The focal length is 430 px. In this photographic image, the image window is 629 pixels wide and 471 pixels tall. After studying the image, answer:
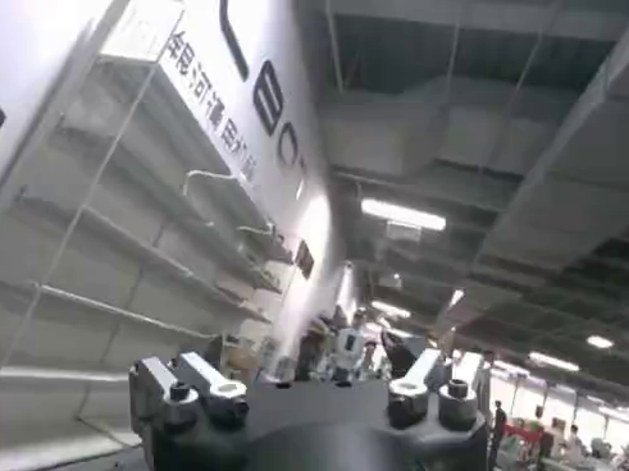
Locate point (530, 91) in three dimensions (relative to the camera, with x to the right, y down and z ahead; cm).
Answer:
(220.7, -147.1, 449.4)

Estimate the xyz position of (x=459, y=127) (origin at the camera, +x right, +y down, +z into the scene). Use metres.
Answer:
(1.642, -1.232, 4.971)

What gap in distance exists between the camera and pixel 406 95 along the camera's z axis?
4833mm

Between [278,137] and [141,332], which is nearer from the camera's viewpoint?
[141,332]

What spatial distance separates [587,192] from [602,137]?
0.963m

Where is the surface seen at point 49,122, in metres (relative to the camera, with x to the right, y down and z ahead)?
(-1.075, -0.459, 1.648)

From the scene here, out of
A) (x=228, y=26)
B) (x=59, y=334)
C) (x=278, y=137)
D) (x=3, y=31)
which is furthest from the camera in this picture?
(x=278, y=137)

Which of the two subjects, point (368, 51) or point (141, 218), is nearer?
point (141, 218)

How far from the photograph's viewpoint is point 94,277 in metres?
2.217

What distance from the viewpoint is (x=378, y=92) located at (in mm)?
4967

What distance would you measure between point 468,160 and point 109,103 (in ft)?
15.030

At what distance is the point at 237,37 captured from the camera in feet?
10.225

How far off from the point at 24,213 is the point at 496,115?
14.498 ft

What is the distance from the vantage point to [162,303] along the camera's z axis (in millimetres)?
2928

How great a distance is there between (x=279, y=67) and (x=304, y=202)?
2.152m

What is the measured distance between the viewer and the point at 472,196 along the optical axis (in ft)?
19.116

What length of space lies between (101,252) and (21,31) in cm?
111.2

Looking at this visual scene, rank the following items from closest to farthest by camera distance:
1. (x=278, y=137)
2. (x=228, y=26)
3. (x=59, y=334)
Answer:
(x=59, y=334) < (x=228, y=26) < (x=278, y=137)

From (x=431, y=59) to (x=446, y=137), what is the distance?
1.022m

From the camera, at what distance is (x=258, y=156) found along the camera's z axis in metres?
4.043

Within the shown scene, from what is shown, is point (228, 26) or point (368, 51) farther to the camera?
point (368, 51)

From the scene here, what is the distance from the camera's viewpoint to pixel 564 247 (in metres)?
5.758

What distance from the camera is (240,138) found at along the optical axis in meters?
3.617
